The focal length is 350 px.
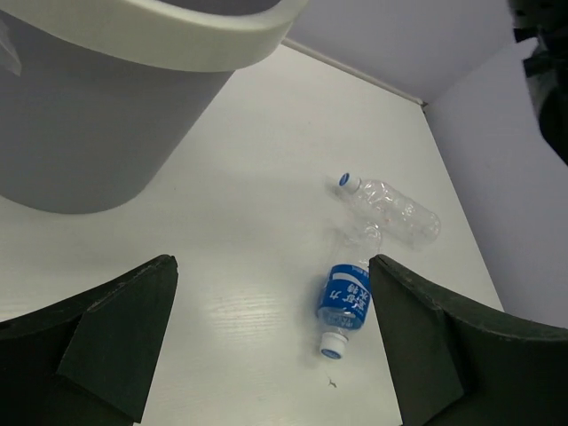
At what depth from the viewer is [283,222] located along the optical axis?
49.7 centimetres

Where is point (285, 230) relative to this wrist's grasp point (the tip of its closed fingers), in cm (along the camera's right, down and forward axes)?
(0.4, 0.1, 34.3)

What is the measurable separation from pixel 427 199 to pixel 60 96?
2.324 ft

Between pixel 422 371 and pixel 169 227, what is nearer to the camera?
pixel 422 371

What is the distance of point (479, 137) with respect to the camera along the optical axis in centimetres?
88.9

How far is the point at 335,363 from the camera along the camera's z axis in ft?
1.48

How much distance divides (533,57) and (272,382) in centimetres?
37.5

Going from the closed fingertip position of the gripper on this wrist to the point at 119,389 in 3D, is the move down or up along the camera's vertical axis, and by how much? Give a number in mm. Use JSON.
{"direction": "down", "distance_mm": 32}

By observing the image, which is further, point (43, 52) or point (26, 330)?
point (43, 52)

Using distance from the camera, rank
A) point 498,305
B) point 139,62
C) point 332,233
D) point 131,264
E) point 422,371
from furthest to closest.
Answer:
point 498,305 → point 332,233 → point 131,264 → point 139,62 → point 422,371

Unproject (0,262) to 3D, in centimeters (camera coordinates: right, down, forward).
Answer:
(-24.9, 3.8, 29.9)

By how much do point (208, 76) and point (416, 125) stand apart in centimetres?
77.4

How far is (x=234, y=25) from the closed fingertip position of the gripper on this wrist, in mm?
124

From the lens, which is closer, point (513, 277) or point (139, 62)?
point (139, 62)

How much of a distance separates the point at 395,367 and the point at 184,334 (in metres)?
0.29

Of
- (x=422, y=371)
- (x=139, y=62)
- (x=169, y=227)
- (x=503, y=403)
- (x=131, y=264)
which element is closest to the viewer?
(x=503, y=403)

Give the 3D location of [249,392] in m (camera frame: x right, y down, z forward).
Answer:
(-0.040, 0.189, 0.374)

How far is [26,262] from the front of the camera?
0.31 meters

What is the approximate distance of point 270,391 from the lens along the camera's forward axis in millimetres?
387

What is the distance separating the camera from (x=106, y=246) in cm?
35.3

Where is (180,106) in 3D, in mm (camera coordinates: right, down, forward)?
(-72, -76, 236)

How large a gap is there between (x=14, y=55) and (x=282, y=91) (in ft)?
1.61

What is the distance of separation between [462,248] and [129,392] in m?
0.78

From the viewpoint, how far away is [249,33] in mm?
189

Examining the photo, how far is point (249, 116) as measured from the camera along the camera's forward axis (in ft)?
1.79

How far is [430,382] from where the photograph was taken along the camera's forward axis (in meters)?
0.08

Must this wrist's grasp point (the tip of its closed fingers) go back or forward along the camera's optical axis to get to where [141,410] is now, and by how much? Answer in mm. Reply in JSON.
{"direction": "back", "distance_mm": 37}
